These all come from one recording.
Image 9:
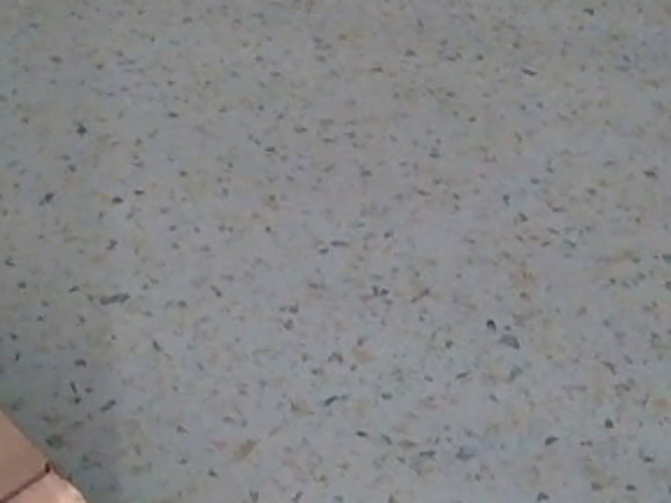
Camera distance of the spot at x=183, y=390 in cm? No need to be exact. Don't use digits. Twenty-two centimetres.
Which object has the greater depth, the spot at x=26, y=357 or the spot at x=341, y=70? The spot at x=341, y=70.
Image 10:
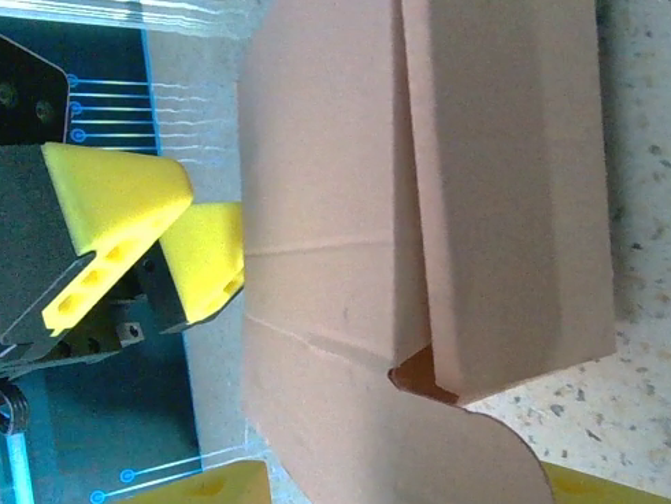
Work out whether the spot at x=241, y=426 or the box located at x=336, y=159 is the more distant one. The spot at x=241, y=426.
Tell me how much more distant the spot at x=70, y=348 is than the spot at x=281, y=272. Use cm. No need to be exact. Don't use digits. Four centimetres.
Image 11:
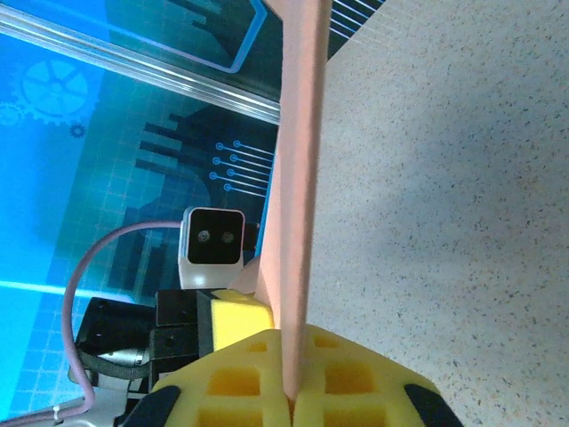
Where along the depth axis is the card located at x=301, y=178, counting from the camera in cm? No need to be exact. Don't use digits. Six centimetres.
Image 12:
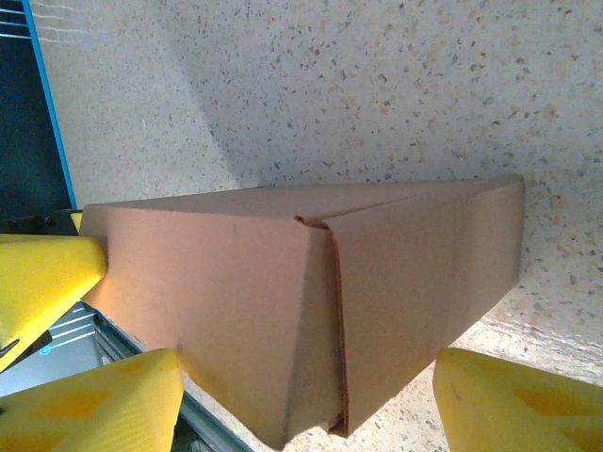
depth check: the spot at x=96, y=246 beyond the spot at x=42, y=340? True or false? False.
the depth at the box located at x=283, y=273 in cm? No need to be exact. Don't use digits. Seven centimetres.
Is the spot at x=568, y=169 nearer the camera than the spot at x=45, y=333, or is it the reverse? The spot at x=568, y=169.
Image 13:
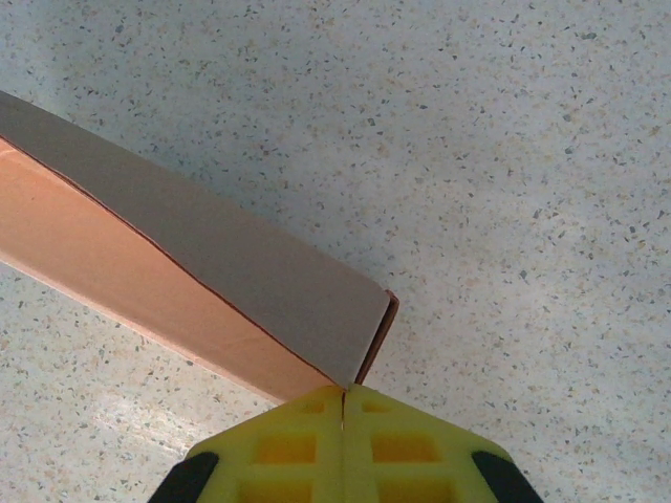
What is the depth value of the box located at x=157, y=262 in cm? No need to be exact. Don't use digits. Ten centimetres.
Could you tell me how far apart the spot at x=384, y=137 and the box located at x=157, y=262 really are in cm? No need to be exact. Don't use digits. Fifteen centimetres.
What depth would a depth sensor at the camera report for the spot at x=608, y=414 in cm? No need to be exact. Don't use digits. Twenty centimetres.
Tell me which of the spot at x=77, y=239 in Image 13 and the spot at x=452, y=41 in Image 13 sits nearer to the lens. The spot at x=77, y=239 in Image 13.
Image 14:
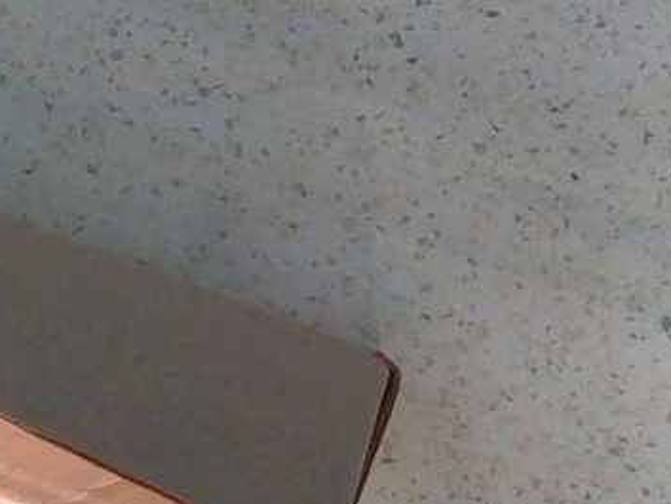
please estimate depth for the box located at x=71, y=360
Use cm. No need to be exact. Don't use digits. Ten centimetres.
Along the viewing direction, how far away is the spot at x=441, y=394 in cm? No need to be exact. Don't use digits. Twenty-one centimetres.
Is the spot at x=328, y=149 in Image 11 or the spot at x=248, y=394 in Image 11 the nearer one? The spot at x=248, y=394 in Image 11.
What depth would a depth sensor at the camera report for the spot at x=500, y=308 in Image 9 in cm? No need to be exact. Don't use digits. Twenty-three centimetres.
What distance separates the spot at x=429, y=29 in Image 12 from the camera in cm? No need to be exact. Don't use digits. Fourteen centimetres.
